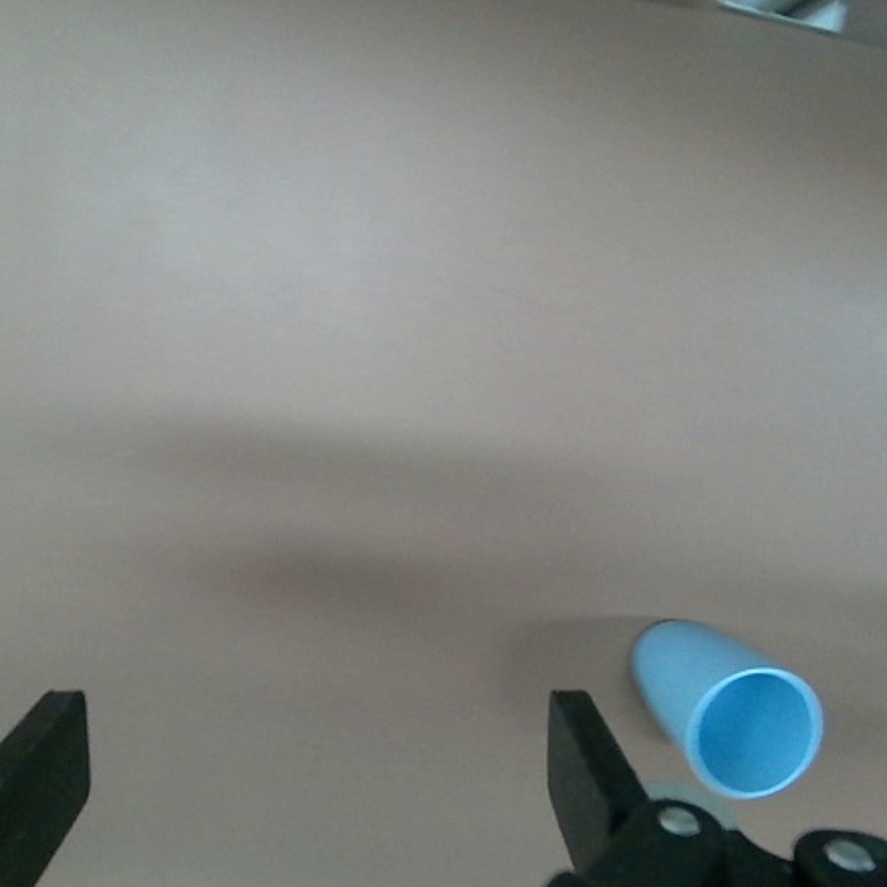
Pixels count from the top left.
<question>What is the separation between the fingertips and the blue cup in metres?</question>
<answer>0.430 metres</answer>
